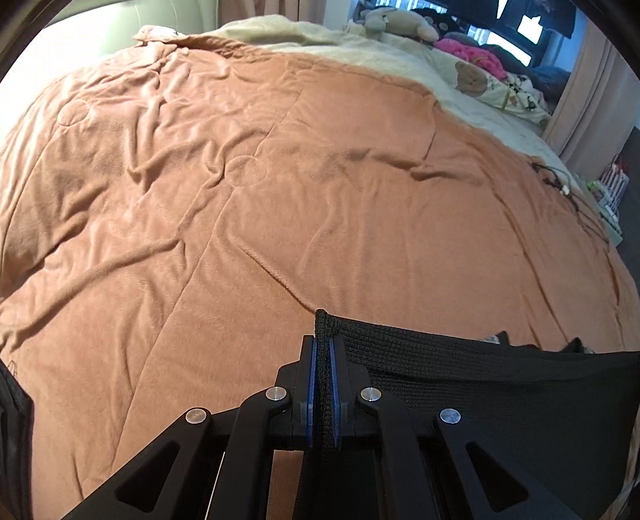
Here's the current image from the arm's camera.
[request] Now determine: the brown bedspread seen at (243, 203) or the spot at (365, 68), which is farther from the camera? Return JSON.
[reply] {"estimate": "spot at (365, 68)"}
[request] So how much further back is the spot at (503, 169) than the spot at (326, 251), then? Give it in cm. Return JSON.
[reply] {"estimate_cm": 17.2}
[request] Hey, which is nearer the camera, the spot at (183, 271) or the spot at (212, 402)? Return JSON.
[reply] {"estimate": "spot at (212, 402)"}
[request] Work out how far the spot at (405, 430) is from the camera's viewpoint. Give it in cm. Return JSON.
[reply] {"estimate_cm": 5.5}
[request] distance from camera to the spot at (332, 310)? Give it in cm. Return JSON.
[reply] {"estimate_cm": 21.2}
